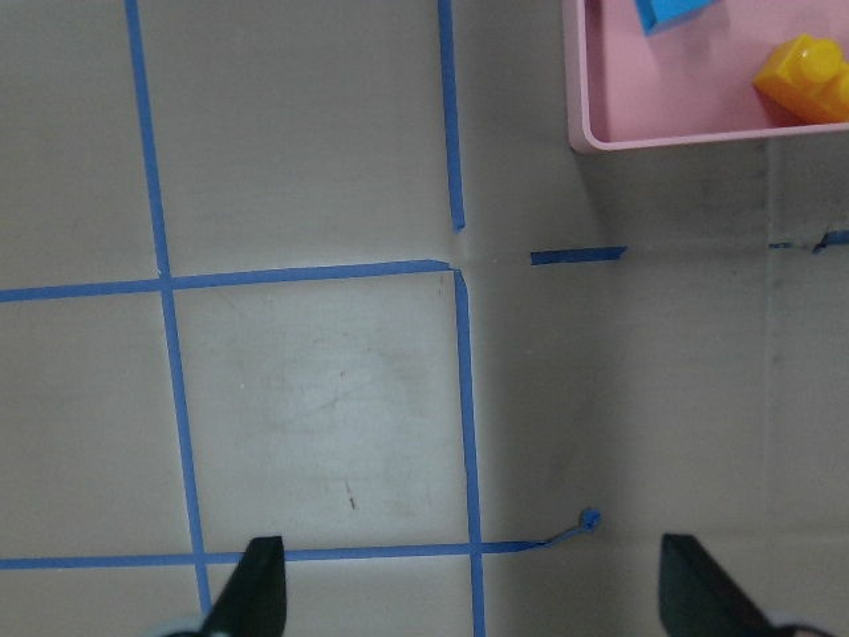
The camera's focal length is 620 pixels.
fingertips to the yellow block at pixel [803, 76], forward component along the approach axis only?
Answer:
around 277mm
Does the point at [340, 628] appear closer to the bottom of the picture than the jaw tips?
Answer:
yes
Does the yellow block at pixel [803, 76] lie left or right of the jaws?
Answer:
right
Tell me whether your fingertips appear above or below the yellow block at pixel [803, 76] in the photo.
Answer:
below
